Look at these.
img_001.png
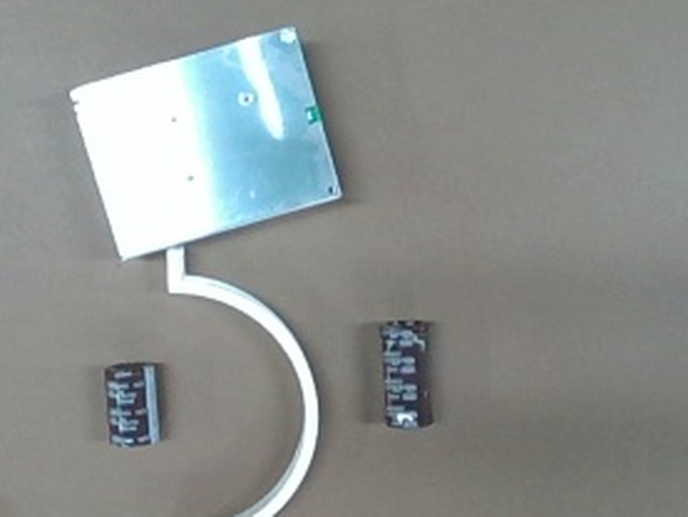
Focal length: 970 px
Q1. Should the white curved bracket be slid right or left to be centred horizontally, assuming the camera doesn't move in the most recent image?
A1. right

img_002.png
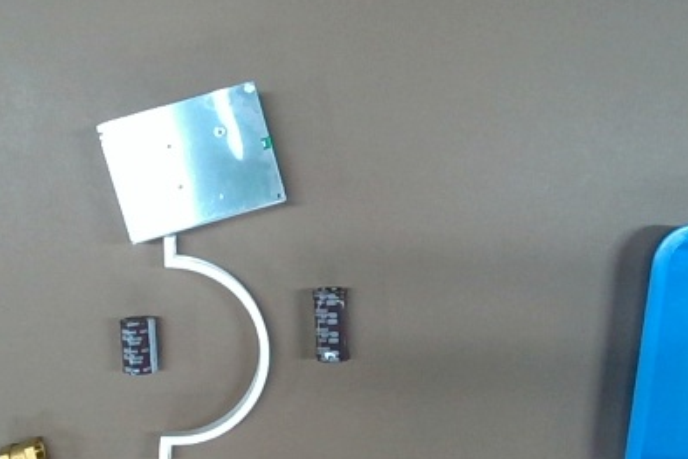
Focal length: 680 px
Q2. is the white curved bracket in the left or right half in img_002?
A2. left

